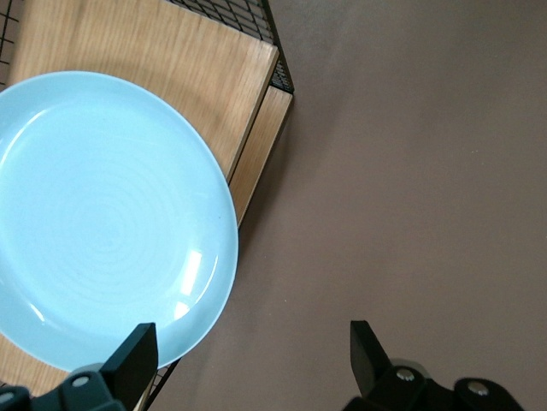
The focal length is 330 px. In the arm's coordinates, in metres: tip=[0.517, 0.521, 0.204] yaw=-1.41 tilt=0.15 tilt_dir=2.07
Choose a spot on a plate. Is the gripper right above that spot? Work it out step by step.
Plate: at (118, 227)
Spot straight below the gripper: (290, 230)
Error right in the picture ~ -0.091 m
Error up in the picture ~ 0.041 m
Picture right, in the arm's axes = (cos(yaw), sin(yaw)) = (cos(-1.41), sin(-1.41)) = (0.160, -0.987)
Picture up, in the arm's axes = (-sin(yaw), cos(yaw)) = (0.987, 0.160)
Move = error right * picture right + error up * picture up = -0.091 * (0.160, -0.987) + 0.041 * (0.987, 0.160) = (0.026, 0.096) m
Goal = tip + move = (0.517, 0.521) + (0.026, 0.096) = (0.543, 0.617) m
Length of the move = sqrt(0.026**2 + 0.096**2) = 0.099 m
Lined up (within 0.02 m)? 0.099 >= 0.02, so no
